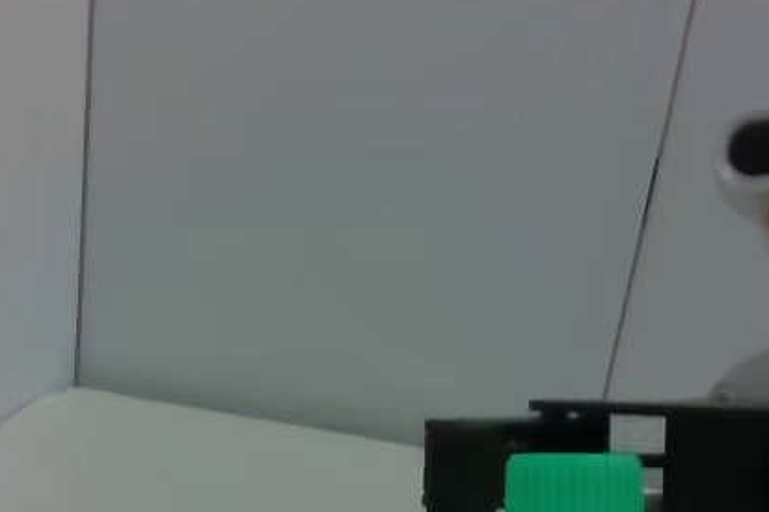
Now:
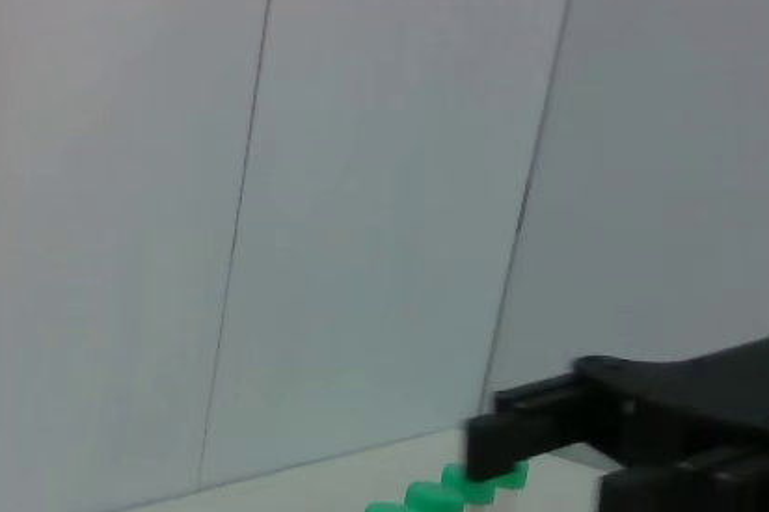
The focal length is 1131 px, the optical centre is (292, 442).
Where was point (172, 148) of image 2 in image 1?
out of view
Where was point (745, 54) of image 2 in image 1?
out of view
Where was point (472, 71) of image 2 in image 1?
out of view
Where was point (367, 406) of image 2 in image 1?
out of view
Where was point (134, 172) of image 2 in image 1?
out of view
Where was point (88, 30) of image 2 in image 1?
out of view
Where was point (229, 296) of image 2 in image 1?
out of view
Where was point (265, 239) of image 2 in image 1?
out of view
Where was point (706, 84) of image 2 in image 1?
out of view
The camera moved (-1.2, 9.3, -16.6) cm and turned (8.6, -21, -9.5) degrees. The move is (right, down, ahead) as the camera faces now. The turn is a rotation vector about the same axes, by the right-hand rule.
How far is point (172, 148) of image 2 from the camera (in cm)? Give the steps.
In image 1: out of view, so can't triangulate
Depth ≈ 61.0 cm
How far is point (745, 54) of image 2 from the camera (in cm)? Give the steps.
In image 1: out of view, so can't triangulate
Depth ≈ 88.0 cm
